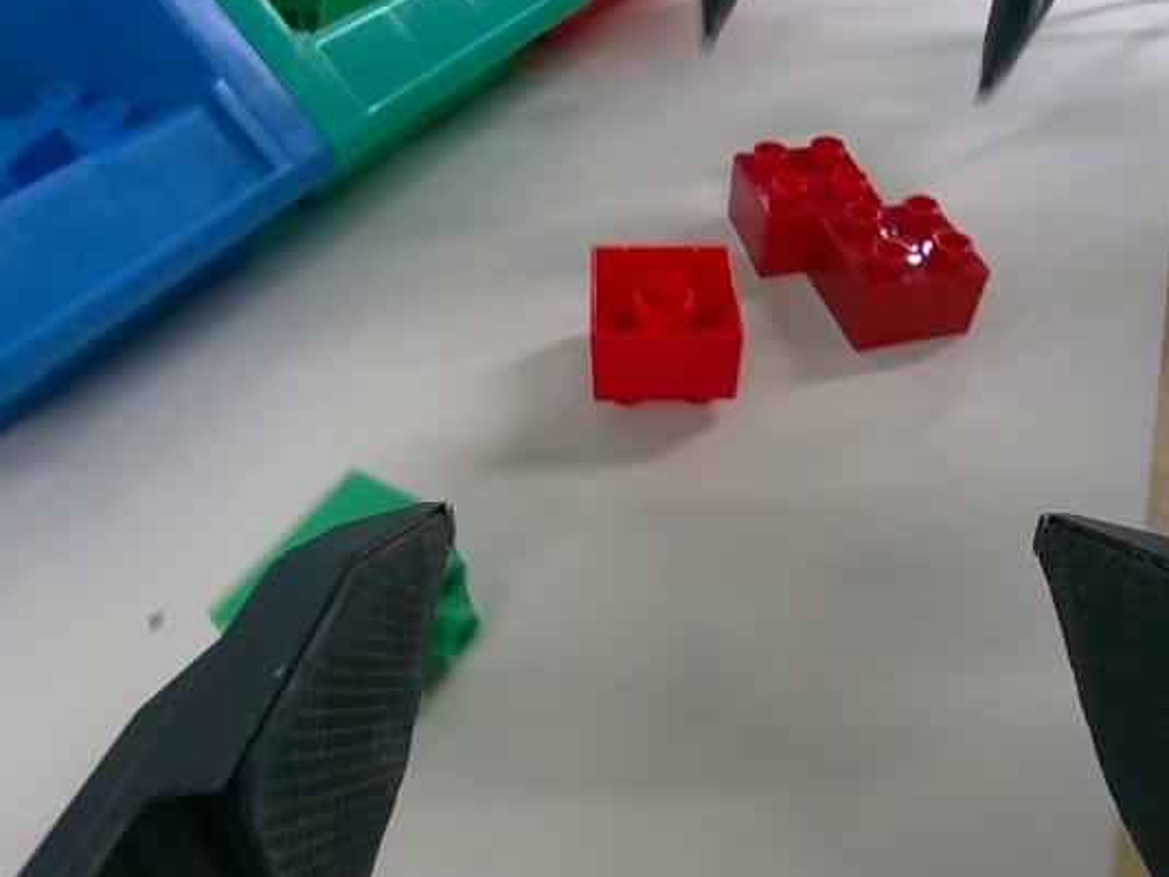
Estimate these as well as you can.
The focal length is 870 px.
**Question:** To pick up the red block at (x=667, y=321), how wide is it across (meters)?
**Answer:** 0.032m

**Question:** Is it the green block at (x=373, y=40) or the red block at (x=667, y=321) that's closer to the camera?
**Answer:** The red block

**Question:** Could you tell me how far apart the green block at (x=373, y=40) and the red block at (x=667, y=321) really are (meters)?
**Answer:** 0.115m

